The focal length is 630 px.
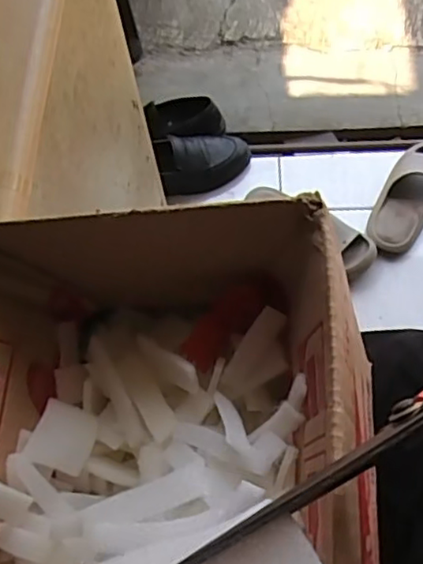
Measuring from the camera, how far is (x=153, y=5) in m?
1.406

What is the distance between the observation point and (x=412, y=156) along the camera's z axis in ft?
3.792

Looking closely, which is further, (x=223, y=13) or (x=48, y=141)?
(x=223, y=13)

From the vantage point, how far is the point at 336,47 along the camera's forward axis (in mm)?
1342

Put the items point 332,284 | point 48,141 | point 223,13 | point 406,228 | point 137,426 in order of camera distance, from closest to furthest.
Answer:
point 332,284 < point 137,426 < point 48,141 < point 406,228 < point 223,13

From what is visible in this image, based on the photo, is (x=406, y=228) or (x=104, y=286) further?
(x=406, y=228)

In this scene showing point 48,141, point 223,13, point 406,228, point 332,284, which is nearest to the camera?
point 332,284

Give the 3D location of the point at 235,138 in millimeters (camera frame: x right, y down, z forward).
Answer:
(50, -280, 1197)

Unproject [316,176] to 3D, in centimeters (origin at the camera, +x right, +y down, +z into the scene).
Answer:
(20.9, -20.9, 120.4)

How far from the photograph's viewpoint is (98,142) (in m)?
0.648

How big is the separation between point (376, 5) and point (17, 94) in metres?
1.241

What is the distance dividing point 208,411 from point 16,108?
218mm

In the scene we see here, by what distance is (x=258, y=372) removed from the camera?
0.932 feet

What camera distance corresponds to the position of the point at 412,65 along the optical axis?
131.5 centimetres

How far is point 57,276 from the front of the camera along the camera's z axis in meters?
0.309

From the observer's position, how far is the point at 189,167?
1158 mm

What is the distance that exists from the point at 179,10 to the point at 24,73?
112.5 centimetres

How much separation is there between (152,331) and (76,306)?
0.131 feet

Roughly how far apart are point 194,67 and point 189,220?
3.851ft

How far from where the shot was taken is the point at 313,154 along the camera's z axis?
1211 mm

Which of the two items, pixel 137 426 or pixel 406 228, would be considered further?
pixel 406 228

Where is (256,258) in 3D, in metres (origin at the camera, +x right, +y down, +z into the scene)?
(0.021, -0.011, 0.280)

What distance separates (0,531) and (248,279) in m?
0.150
